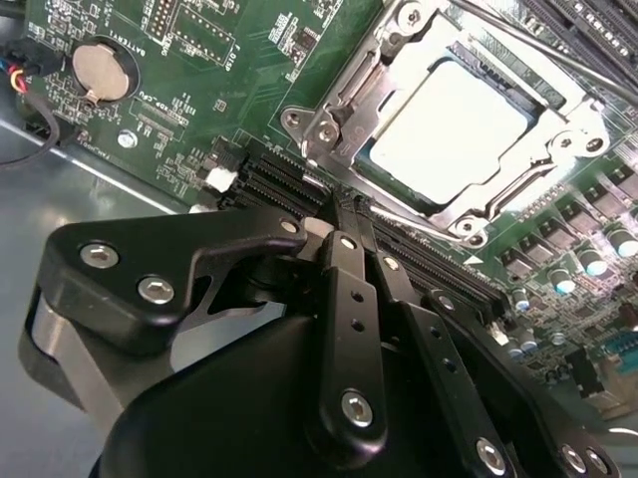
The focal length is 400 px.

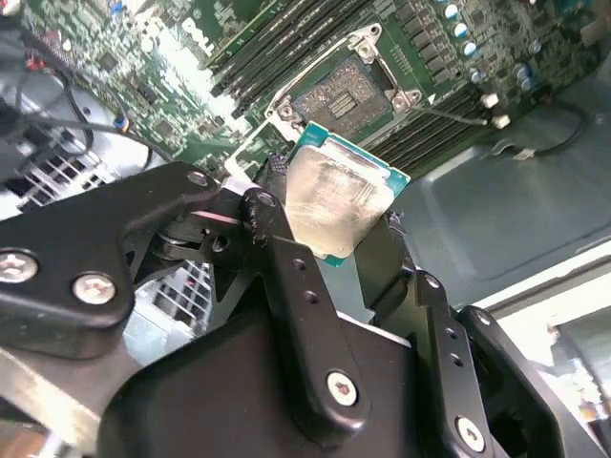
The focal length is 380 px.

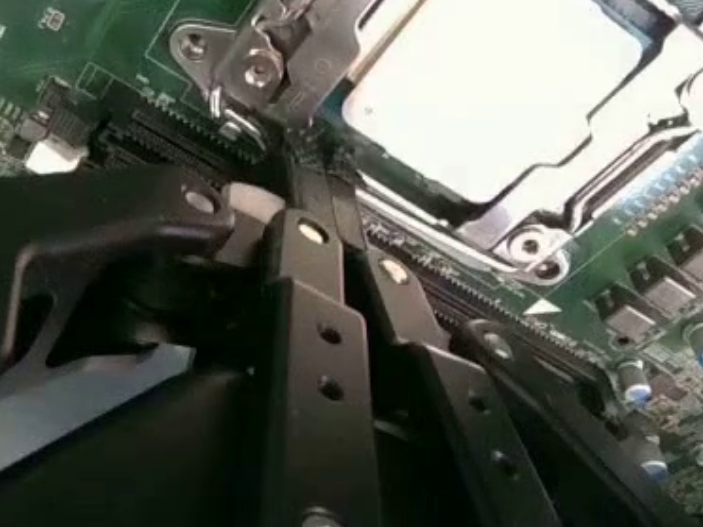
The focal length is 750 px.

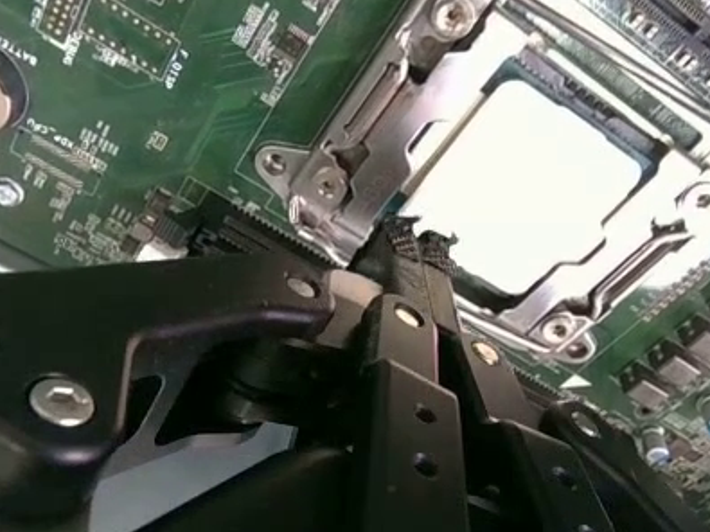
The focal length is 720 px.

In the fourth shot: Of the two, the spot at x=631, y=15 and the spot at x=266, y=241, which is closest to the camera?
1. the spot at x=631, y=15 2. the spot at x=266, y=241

1.

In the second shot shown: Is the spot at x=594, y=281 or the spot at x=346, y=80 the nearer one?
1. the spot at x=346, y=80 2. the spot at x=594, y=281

2.

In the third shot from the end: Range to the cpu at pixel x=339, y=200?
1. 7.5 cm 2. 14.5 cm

2.

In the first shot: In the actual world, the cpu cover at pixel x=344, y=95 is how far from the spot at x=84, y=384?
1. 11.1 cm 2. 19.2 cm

1.

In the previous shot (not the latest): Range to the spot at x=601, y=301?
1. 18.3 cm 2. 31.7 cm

1.

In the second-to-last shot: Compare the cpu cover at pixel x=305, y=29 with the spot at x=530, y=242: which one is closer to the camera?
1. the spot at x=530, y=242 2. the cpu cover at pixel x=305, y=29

2.

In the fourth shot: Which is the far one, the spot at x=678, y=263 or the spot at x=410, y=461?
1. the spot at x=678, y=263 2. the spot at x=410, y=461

1.

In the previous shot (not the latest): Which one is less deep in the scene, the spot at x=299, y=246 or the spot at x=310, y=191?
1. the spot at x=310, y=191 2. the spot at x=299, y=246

2.

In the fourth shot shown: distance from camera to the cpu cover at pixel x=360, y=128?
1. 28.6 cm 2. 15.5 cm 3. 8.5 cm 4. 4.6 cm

2.

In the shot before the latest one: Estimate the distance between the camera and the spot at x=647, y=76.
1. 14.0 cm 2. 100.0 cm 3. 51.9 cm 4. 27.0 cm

1.

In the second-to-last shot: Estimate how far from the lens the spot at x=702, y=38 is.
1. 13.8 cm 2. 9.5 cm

1.

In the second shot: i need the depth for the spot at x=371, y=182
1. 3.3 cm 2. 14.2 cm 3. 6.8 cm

2.

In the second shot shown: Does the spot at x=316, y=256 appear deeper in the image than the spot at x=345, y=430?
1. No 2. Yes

2.

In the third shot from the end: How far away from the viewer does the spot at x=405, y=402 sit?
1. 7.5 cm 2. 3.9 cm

1.

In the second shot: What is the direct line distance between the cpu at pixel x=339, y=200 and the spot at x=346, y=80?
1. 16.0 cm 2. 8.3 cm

1.

